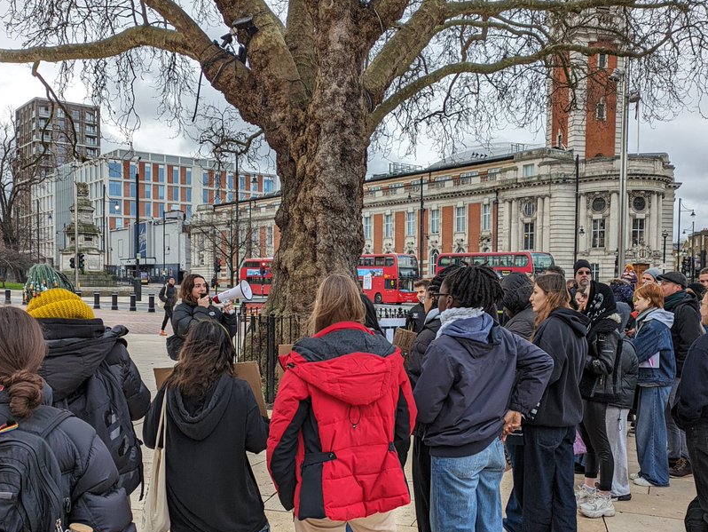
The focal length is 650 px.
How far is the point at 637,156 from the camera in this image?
60003 millimetres

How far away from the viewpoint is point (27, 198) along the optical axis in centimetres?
5435

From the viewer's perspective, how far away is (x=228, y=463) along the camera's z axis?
2.98m

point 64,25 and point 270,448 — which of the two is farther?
point 64,25

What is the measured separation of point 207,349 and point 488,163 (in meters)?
74.9

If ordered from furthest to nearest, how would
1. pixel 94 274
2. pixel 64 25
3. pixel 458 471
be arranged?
1. pixel 94 274
2. pixel 64 25
3. pixel 458 471

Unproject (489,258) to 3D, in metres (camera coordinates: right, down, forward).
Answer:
(9.22, -0.51, 44.24)

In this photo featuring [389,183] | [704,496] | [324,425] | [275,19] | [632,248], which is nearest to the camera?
[324,425]

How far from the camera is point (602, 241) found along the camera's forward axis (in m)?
60.9

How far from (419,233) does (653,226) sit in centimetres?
2483

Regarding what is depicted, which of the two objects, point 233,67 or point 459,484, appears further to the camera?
point 233,67

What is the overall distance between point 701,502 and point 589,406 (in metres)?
1.39

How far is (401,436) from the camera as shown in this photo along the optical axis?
2859 mm

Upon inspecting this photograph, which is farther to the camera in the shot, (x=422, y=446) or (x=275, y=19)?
(x=275, y=19)

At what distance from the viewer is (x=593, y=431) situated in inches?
202

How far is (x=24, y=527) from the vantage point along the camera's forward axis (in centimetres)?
164

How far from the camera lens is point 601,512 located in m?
4.93

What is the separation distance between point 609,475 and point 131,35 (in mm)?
8460

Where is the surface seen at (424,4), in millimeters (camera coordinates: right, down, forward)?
(1038, -3794, 9712)

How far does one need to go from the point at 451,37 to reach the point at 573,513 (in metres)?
12.2

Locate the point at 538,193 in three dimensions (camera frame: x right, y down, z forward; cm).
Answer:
(1793, -698, 6322)

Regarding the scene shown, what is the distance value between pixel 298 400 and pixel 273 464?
0.29 metres

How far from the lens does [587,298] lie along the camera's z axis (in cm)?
550
